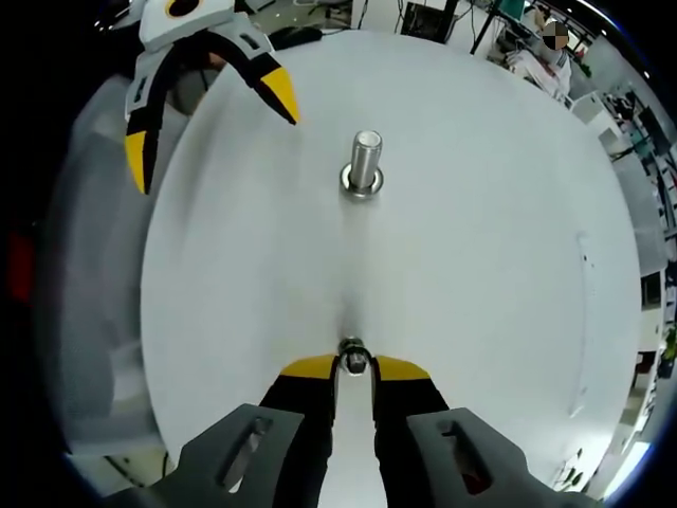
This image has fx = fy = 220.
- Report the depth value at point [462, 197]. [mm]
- About 195 mm from the camera.
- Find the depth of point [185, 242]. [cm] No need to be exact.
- Roughly 18 cm from the viewpoint.
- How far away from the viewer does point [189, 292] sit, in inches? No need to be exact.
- About 7 in.
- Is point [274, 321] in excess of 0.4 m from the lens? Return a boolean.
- false
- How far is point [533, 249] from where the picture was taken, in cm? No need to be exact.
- 19 cm or so.
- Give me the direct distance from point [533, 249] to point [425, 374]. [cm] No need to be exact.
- Best guess: 22 cm.
